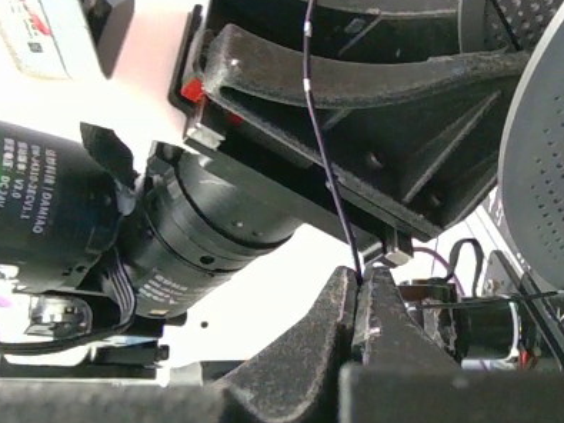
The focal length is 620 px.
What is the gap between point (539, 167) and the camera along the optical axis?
0.145 m

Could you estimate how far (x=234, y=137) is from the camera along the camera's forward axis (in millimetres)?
195

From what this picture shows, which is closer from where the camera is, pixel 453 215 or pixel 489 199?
pixel 453 215

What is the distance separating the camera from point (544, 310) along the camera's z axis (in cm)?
53.5

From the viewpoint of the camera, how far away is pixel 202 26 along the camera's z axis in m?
0.205

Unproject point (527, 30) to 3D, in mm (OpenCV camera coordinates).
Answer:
(78, -58, 187)

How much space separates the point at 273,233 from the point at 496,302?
410mm

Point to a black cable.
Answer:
(311,100)

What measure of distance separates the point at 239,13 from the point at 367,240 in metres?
0.088

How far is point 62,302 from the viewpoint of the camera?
0.957 feet

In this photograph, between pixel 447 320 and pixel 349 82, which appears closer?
pixel 349 82

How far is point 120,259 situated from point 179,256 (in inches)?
1.12

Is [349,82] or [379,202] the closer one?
[349,82]

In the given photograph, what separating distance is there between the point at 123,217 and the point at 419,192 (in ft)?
0.385

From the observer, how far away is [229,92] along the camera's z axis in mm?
179

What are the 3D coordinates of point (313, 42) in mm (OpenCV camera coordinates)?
(11, -57, 209)

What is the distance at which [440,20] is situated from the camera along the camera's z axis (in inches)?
7.92

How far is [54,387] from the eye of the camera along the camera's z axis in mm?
37
